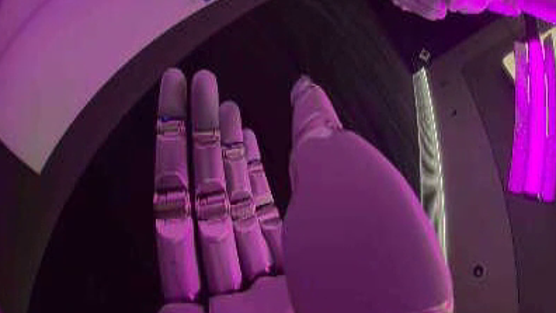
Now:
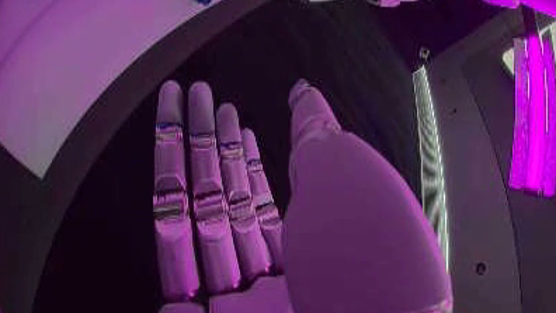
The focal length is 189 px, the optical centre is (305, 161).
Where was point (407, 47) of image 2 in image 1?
[408, 48]
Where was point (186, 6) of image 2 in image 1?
[186, 2]
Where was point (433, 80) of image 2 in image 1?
[433, 82]
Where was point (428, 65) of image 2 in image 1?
[429, 67]
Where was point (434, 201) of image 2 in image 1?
[433, 202]
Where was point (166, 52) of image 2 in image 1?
[166, 49]
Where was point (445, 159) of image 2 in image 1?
[444, 161]
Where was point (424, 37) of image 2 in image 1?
[425, 39]
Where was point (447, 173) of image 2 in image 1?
[446, 175]
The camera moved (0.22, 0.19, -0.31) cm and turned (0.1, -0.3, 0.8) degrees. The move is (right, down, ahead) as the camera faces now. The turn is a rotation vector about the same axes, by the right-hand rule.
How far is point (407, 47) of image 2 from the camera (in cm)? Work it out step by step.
Match in image 1: (408, 48)
Lens distortion: too large to triangulate
Depth by eye ≈ 246.7 cm
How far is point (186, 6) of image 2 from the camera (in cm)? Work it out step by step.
Match in image 1: (186, 2)
Lens distortion: too large to triangulate
Depth by eye ≈ 17.5 cm
